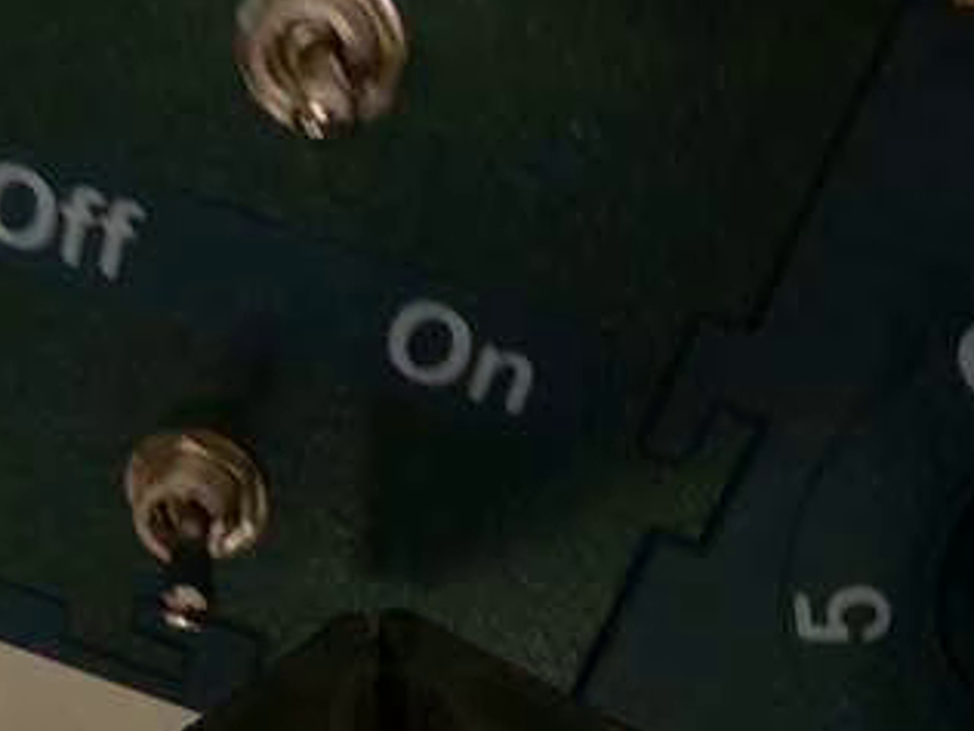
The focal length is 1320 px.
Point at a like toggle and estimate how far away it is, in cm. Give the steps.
Position in the image: (319, 38)
Endpoints: (244, 79), (393, 5)
Apparent span = √((393 - 244)² + (79 - 5)²) = 166 px
Actual span ≈ 1.6 cm
Depth = focal length · actual span / apparent span = 1320 · 1.6 / 166 = 12.7 cm
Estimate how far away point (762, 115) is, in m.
0.118
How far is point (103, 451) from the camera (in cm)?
15.1
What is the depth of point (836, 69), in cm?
11.5
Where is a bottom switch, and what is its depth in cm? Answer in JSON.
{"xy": [195, 498], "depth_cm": 14.7}
